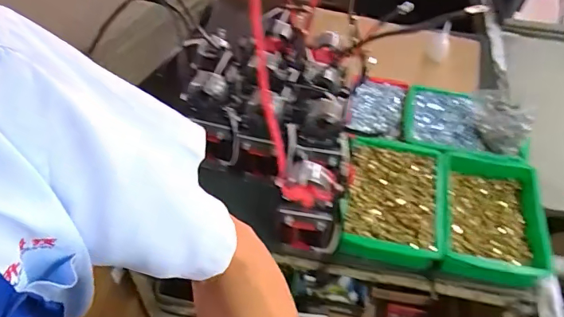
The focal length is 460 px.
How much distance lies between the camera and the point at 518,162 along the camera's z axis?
908 mm

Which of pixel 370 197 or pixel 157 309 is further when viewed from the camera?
pixel 157 309

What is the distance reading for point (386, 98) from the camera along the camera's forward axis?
1019 mm

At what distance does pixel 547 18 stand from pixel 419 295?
938 mm

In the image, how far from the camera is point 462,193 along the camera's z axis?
0.919 metres

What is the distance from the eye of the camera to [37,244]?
0.249 m

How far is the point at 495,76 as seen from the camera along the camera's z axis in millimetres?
1254

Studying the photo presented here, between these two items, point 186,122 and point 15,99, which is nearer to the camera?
point 15,99

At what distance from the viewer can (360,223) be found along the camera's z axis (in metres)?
0.807

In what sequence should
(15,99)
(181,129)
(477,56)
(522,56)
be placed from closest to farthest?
(15,99) → (181,129) → (477,56) → (522,56)

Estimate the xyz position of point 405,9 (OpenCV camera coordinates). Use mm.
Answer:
(213, -257, 789)

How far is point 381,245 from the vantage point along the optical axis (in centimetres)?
78.5

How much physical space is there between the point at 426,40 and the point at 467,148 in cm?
35.1

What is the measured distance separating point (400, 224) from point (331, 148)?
0.180 metres

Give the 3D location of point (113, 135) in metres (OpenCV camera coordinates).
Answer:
(-0.101, -0.014, 0.275)

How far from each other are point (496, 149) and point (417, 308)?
17.90 inches

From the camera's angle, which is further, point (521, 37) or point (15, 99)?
point (521, 37)

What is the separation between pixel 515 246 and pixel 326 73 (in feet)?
1.502

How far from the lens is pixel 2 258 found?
0.221m

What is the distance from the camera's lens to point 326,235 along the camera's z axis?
2.513 feet

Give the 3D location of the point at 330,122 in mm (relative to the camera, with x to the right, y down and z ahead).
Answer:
(84, -62, 784)

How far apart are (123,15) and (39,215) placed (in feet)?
2.584

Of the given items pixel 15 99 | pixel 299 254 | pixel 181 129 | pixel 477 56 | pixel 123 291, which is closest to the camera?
pixel 15 99
